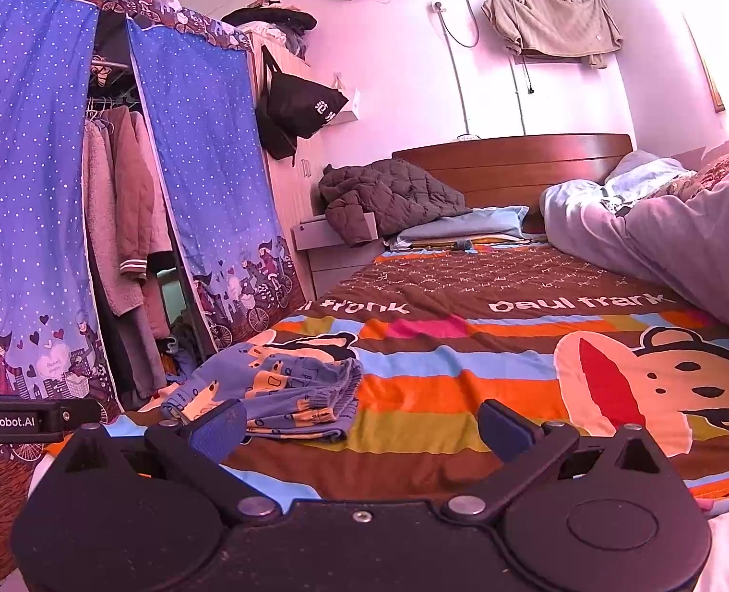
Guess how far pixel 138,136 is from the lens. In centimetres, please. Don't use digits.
Eighty-five centimetres
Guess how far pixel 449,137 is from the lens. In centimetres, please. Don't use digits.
One hundred ninety-nine centimetres
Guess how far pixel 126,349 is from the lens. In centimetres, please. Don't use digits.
Eighty-nine centimetres
